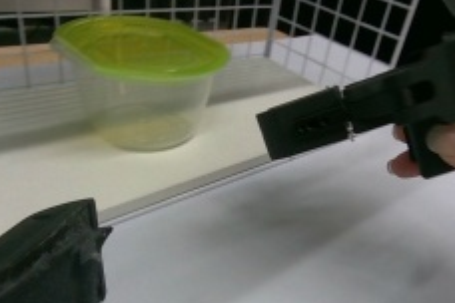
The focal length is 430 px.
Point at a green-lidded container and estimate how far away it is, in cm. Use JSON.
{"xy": [154, 96], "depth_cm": 26.5}
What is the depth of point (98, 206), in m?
0.244
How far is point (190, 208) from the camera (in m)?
0.280
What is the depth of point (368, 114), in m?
0.181
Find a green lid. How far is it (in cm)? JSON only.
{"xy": [128, 46], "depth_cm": 29.9}
